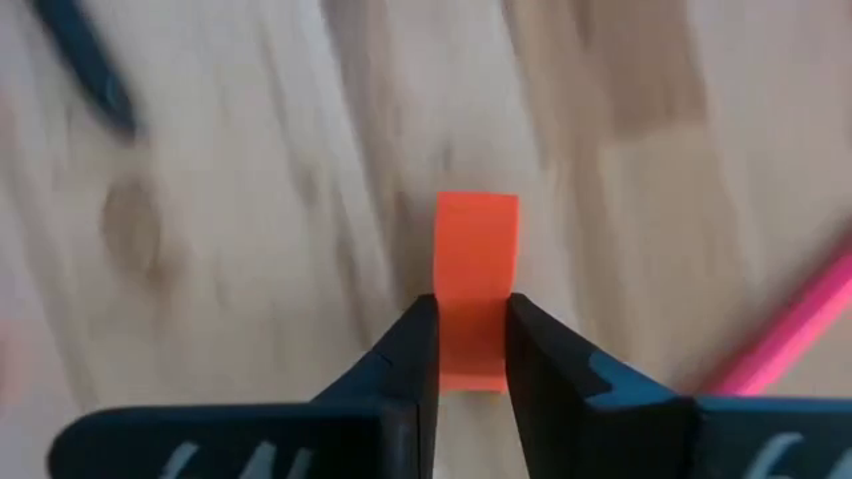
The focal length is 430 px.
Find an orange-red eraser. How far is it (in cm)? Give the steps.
Location: (477, 214)
Opposite edges: (469, 390), (478, 193)
Apparent size = sqrt((478 - 469)**2 + (390 - 193)**2) = 197 px
True size ~ 4.5 cm
Distance = focal length * true size / apparent size = 430 * 4.5 / 197 = 9.8 cm
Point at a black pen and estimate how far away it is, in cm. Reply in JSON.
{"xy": [67, 21], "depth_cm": 10.8}
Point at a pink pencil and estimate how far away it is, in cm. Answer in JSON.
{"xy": [774, 353], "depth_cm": 10.7}
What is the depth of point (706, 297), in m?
0.109
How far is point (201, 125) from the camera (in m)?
0.112
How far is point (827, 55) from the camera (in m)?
0.104
